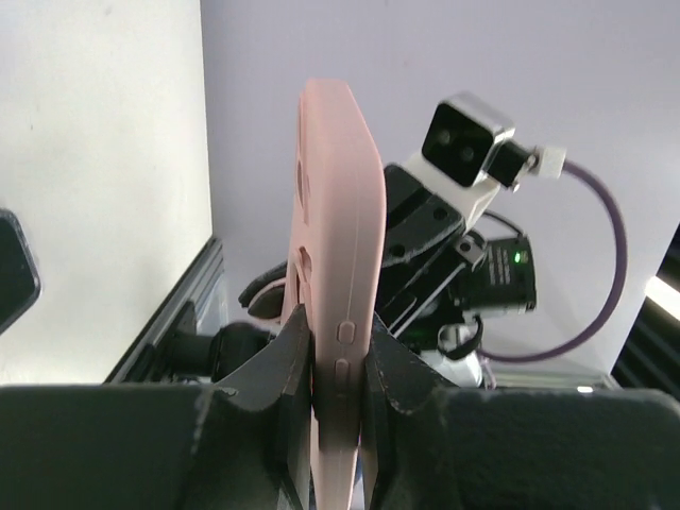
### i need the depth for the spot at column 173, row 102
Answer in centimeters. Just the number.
55.4

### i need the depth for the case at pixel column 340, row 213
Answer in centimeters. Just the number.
7.7

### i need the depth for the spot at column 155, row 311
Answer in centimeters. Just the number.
55.9

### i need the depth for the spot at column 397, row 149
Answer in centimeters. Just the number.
76.7

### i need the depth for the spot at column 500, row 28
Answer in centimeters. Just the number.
67.5

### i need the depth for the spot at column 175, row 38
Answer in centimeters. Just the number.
54.4

